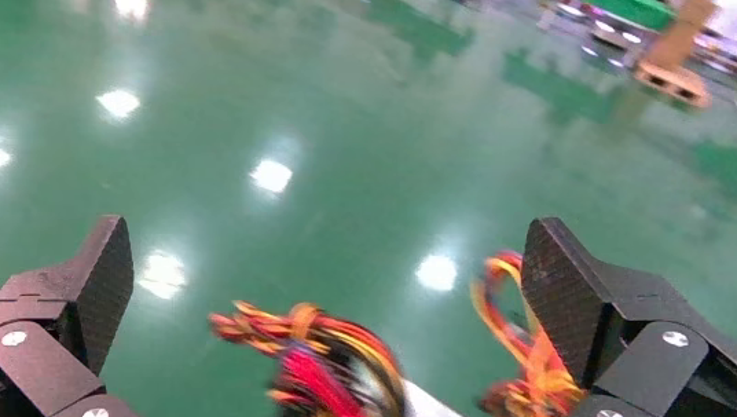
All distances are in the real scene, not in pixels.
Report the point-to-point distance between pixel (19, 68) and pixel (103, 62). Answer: 0.33 m
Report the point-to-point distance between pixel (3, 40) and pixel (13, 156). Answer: 0.77 m
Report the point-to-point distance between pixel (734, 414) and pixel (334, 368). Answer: 0.26 m
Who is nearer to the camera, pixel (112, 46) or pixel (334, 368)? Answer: pixel (334, 368)
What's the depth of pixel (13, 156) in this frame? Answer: 1.72 m
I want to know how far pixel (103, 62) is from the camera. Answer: 2.32 m
